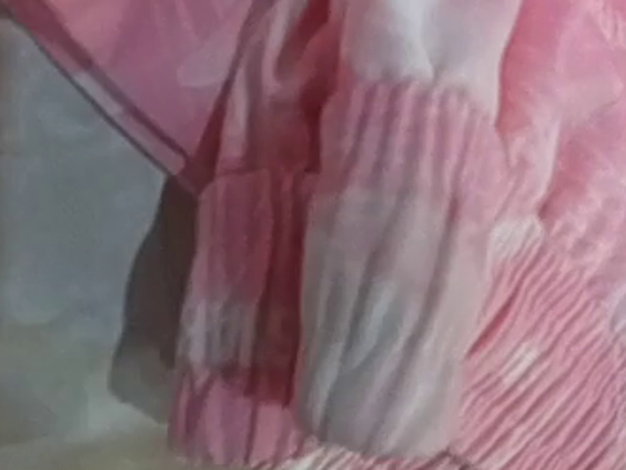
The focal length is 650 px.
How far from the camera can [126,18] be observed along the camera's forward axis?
8.6cm

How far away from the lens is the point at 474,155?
0.254 ft

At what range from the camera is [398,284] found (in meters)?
0.076

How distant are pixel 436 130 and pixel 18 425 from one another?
0.087 m

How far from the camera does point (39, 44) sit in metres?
0.087

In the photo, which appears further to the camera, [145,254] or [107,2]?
[145,254]

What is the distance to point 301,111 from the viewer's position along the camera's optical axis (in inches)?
3.64

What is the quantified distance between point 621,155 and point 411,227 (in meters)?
0.066

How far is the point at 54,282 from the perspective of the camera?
0.329ft

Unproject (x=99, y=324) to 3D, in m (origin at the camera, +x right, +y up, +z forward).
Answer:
(-0.037, -0.015, 0.107)

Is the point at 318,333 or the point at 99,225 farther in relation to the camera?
the point at 99,225

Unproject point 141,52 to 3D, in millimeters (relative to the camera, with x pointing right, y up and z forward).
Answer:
(-24, 26, 88)

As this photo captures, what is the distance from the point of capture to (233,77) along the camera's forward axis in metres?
0.092

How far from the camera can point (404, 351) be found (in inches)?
3.01

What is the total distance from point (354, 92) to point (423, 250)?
0.068 feet
